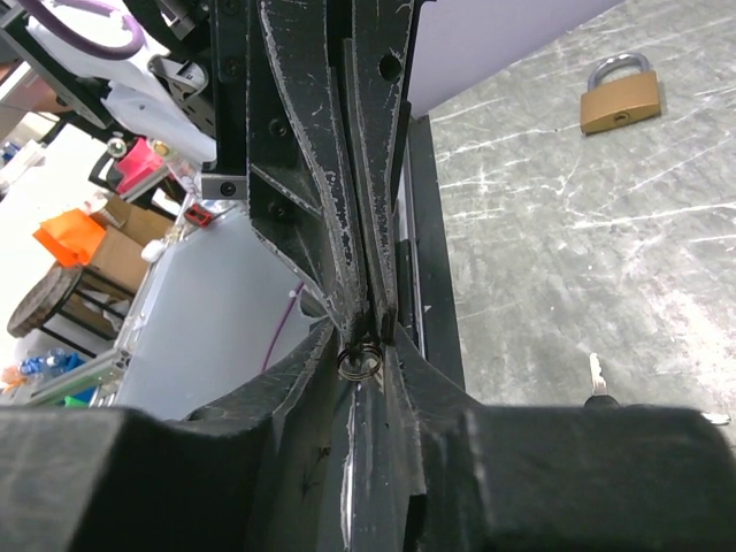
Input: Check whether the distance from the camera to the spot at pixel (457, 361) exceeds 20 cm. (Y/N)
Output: Y.
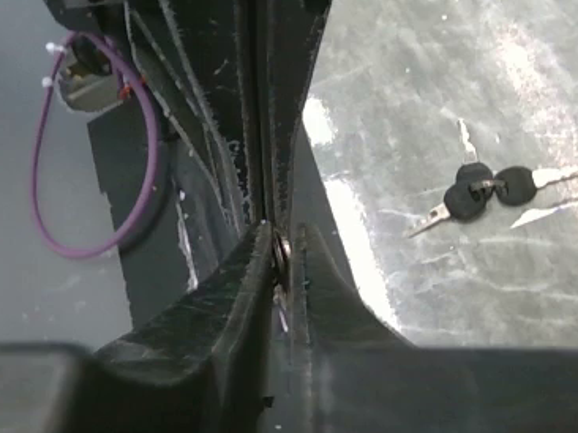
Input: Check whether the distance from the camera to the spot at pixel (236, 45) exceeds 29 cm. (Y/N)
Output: N.
